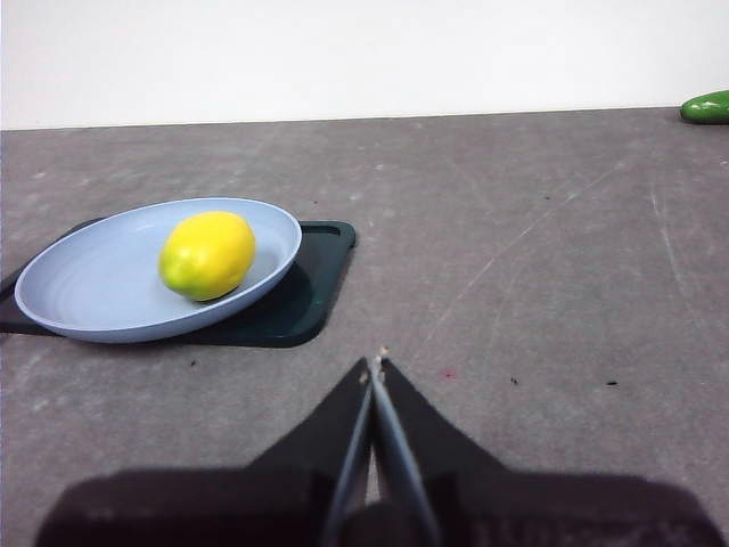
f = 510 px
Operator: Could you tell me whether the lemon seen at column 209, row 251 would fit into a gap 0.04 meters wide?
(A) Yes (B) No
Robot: B
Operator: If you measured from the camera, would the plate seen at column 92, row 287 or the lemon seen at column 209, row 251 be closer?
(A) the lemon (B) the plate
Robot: A
